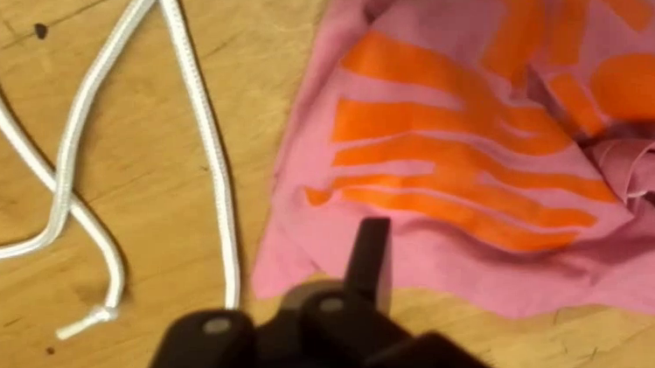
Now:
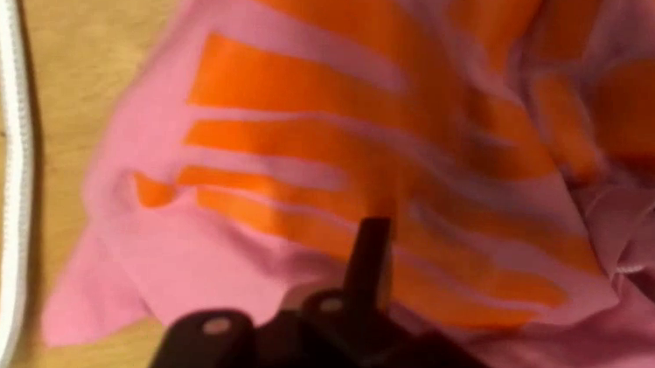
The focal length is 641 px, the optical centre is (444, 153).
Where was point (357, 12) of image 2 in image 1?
[424, 69]
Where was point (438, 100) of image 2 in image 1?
[485, 111]
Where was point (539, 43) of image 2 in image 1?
[547, 58]
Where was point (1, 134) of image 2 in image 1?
[205, 169]
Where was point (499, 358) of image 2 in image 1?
[557, 267]
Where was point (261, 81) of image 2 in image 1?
[373, 120]
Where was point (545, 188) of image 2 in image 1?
[566, 154]
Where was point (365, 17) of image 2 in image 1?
[430, 71]
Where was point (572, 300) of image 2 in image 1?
[600, 220]
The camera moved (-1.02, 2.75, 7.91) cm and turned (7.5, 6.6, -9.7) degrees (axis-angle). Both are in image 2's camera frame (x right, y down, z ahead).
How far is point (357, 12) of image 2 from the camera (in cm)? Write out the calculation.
Same point in image 1: (424, 69)
Lens distortion: small
Without the rotation = (424, 69) rotated by (-7.5, -6.6, 9.7) degrees = (358, 144)
Shift in y = 144 − 12 = 132 px
Pixels from centre = 144 − 153 = -9 px
Depth = (focal length × move down − pixels from centre × move ahead) / shift = (641 × 2.75 − (-9) × 7.91) / 132 = (1762.75 − (-71.19)) / 132 = 1833.94 / 132 = 13.9 cm
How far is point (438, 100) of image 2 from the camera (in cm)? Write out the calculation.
Same point in image 1: (485, 111)
Lens distortion: small
Without the rotation = (485, 111) rotated by (-7.5, -6.6, 9.7) degrees = (411, 196)
Shift in y = 196 − 100 = 96 px
Pixels from centre = 196 − 153 = 43 px
Depth = (focal length × move down − pixels from centre × move ahead) / shift = (641 × 2.75 − 43 × 7.91) / 96 = (1762.75 − 340.13) / 96 = 1422.62 / 96 = 14.8 cm
